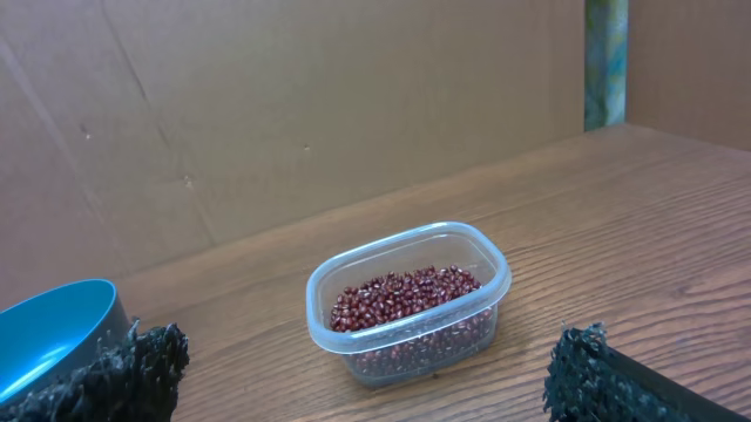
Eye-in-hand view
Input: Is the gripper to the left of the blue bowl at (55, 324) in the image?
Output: no
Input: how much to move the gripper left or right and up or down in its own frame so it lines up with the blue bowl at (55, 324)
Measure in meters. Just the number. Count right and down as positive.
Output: (-0.318, 0.189)
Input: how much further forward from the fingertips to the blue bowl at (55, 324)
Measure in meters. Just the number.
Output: 0.221
